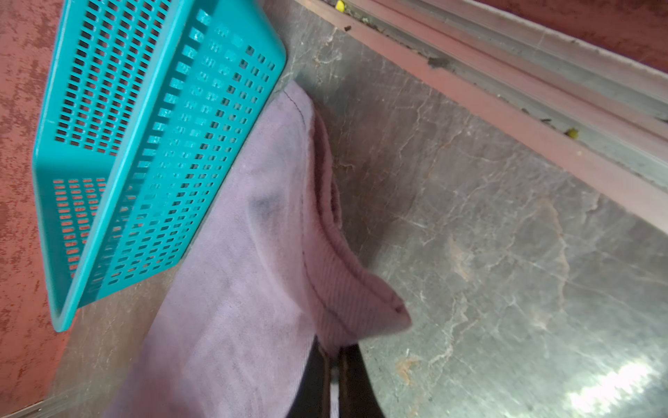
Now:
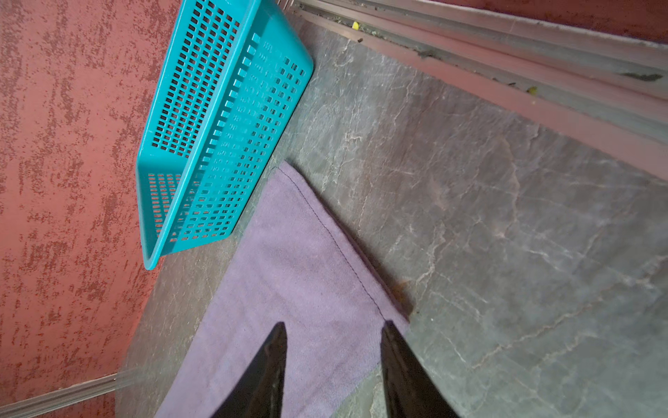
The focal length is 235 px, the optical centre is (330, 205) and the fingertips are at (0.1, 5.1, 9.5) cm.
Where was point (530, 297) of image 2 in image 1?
[576, 408]
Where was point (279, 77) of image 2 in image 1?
[239, 72]
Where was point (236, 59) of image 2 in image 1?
[173, 48]
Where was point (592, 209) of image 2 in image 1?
[665, 316]
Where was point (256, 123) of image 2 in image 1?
[208, 133]
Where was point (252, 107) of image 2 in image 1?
[202, 115]
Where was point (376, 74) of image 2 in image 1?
[374, 84]
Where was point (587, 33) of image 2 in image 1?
[632, 64]
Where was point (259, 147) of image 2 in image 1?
[215, 161]
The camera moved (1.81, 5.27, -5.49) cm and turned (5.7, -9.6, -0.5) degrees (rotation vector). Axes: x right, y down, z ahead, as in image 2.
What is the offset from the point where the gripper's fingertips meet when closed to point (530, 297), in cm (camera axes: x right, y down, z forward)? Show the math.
In image 1: (576, 408)
Lens distortion: small
Corrected for the turn = (576, 408) rotated by (-5.7, 9.6, 0.5) degrees = (715, 517)
Disparity in y = 517 - 297 = 220 px
Pixels from centre = 517 - 205 = 312 px
Depth = (focal length × move down - pixels from centre × move ahead) / disparity = (235 × 5.27 - 312 × (-5.49)) / 220 = (1238.45 - (-1712.88)) / 220 = 2951.33 / 220 = 13.4 cm
Right of the camera ≈ 11.5 cm
Down from the camera ≈ 4.9 cm
From the fingertips = (right, down, depth) - fingertips = (11.5, 4.9, 13.4) - (0.1, 5.1, 9.5) = (11.4, -0.2, 3.9) cm
Between the fingers? no
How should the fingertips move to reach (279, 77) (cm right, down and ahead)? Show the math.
In image 1: (239, 72)
Lens distortion: small, but non-square pixels can throw off triangulation
Depth ≈ 26.0 cm
Right of the camera ≈ -5.6 cm
Down from the camera ≈ -13.1 cm
From the fingertips = (right, down, depth) - fingertips = (-5.6, -13.1, 26.0) - (0.1, 5.1, 9.5) = (-5.7, -18.2, 16.5) cm
Between the fingers? no
